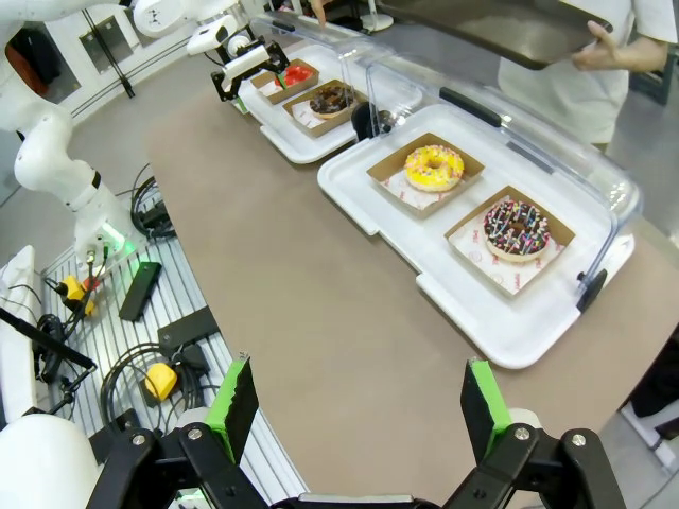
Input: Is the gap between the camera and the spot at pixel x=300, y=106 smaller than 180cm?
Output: yep
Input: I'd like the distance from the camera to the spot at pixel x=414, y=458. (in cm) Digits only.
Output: 38.7
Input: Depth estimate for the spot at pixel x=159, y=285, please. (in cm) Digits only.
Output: 80.8
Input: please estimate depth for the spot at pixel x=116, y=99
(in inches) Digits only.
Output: 136.6
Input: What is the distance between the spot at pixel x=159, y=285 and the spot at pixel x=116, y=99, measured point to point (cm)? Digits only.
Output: 383.9
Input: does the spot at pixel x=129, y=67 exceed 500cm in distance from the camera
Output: nope
